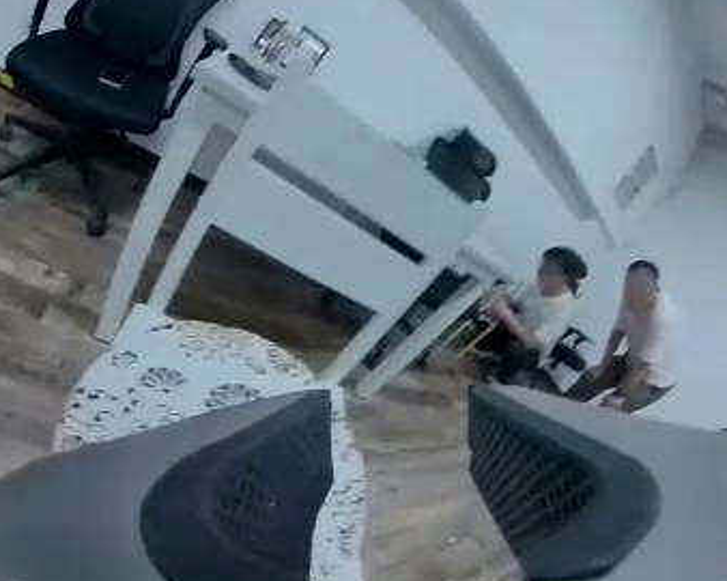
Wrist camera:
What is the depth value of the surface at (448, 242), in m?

0.494 m

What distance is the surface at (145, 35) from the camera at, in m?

0.859 m

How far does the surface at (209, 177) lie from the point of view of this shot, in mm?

1474 mm

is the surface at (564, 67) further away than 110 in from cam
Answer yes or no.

No

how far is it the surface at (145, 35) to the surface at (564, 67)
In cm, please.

208.0 cm

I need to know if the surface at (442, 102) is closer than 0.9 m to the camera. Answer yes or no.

No

